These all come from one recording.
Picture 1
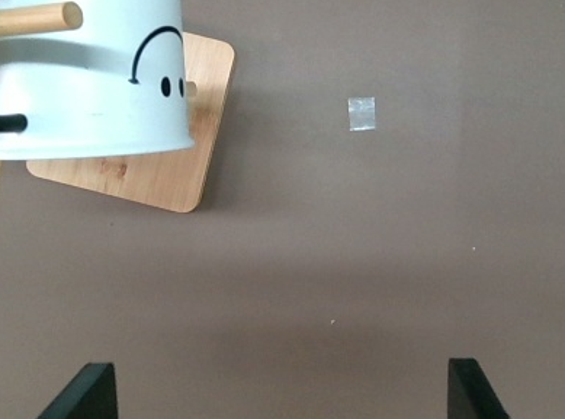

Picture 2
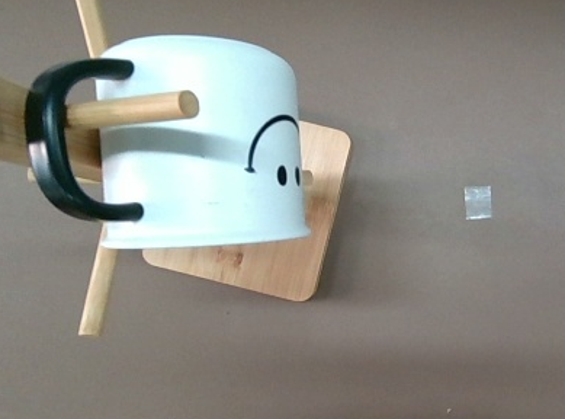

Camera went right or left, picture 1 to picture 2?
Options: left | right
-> left
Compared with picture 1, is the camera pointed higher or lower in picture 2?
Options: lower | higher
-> higher
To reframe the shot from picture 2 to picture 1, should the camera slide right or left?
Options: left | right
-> right
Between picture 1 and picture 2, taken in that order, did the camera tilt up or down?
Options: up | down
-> up
